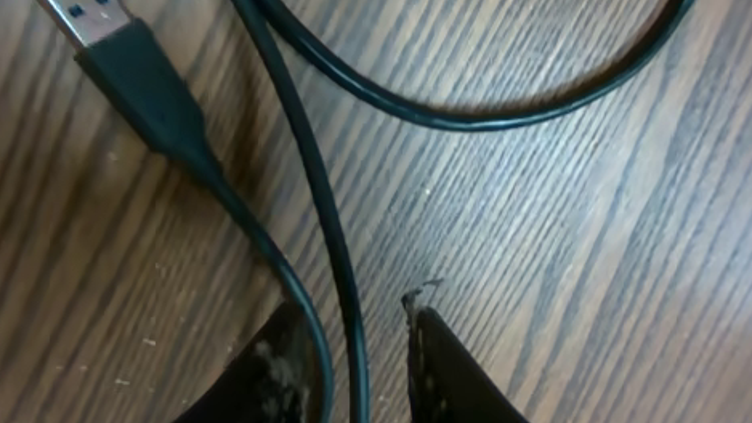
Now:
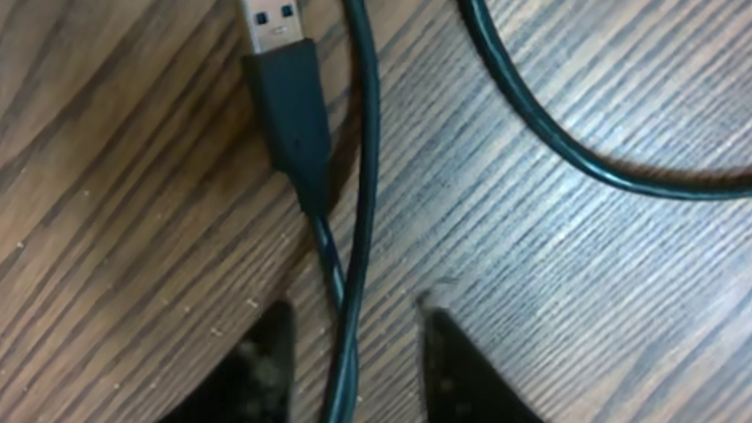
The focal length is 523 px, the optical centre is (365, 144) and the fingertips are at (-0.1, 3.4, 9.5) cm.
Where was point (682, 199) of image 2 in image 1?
[526, 125]
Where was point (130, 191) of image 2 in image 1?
out of view
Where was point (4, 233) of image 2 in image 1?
out of view
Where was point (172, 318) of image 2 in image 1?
[71, 381]
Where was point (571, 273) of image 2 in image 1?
[450, 223]
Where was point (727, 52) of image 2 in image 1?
out of view
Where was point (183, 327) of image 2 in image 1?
[86, 388]
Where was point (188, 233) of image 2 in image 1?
[59, 293]
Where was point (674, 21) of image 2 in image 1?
out of view
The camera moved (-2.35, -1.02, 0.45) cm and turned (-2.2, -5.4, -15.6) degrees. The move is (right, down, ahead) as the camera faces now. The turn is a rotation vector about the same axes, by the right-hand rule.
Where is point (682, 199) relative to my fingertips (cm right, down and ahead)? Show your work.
In image 1: (526, 125)
Lens distortion: small
With the camera's turn undone = (526, 125) rotated by (2.2, 5.4, 15.6) degrees = (583, 157)
Shift in x = 583 - 682 = -99 px
Pixels from centre = 583 - 365 = 218 px
Depth = (focal length * move right - pixels from centre * move ahead) / shift = (523 * (-2.35) - 218 * 0.45) / (-99) = (-1229.05 - 98.1) / (-99) = -1327.15 / (-99) = 13.4 cm
Right of the camera = (x - centre x) * depth / focal length = (682 - 365) * 13.4 / 523 = 8.1 cm
Down from the camera = (y - centre y) * depth / focal length = (199 - 144) * 13.4 / 523 = 1.4 cm
Offset = (right, down, depth) - fingertips = (8.1, 1.4, 13.4) - (-0.1, 3.4, 9.5) = (8.2, -2.0, 3.9) cm
Is that point where the fingertips would close? no
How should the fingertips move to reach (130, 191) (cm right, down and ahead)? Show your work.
In image 1: out of view, so can't triangulate
Estimated depth ~ 11.9 cm
Right of the camera = (x - centre x) * depth / focal length = (130 - 365) * 11.9 / 523 = -5.3 cm
Down from the camera = (y - centre y) * depth / focal length = (191 - 144) * 11.9 / 523 = 1.1 cm
Offset = (right, down, depth) - fingertips = (-5.3, 1.1, 11.9) - (-0.1, 3.4, 9.5) = (-5.2, -2.3, 2.4) cm
Is that point where the fingertips would close? no
